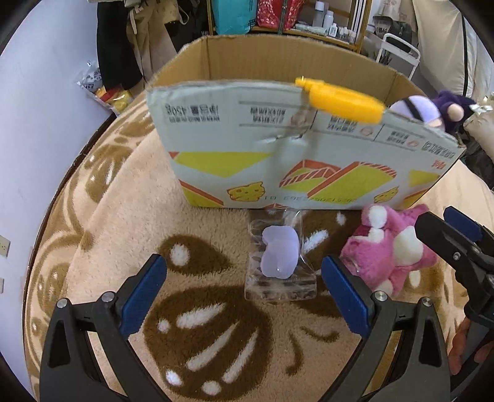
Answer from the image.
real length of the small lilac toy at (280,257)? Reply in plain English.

It's about 4.2 cm long.

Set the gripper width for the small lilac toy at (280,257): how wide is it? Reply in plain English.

About 2.7 cm across.

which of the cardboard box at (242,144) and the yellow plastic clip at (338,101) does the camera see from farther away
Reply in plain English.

The cardboard box is further away.

